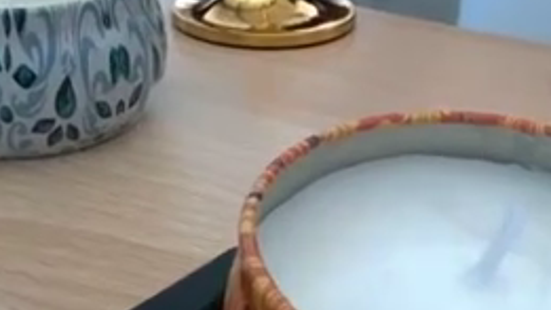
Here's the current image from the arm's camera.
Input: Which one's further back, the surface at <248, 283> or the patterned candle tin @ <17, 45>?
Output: the patterned candle tin @ <17, 45>
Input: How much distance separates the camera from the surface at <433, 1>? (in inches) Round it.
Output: roughly 117 inches
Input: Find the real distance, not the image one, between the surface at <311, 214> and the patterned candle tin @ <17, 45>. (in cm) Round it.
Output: roughly 8 centimeters
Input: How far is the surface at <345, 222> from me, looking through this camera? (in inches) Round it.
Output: roughly 3 inches
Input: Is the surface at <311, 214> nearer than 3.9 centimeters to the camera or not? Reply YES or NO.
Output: NO
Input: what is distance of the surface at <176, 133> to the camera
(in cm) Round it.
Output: roughly 17 centimeters
